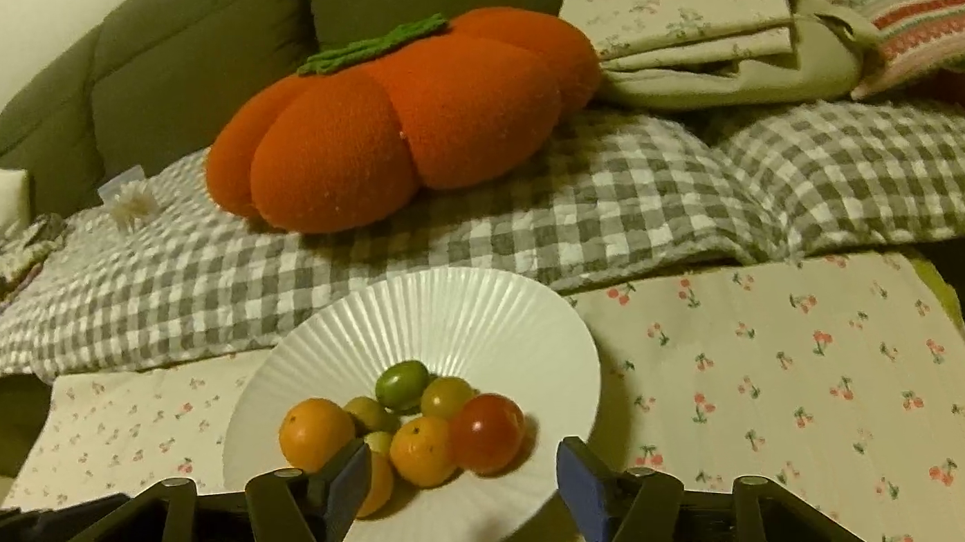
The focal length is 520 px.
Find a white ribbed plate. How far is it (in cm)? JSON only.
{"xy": [465, 311], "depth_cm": 31.5}
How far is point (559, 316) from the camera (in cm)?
27.4
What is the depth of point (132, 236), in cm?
54.1
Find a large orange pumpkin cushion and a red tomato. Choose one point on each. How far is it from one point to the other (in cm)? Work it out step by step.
Large orange pumpkin cushion: at (396, 124), depth ~ 32.0 cm
Red tomato: at (487, 432), depth ~ 22.1 cm
Difference across the image ~ 18.6 cm
Depth difference = 32.0 - 22.1 = 9.9 cm
Total distance = sqrt(difference across the image**2 + depth difference**2) = sqrt(18.6**2 + 9.9**2) = 21.1 cm
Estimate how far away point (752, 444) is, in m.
0.219
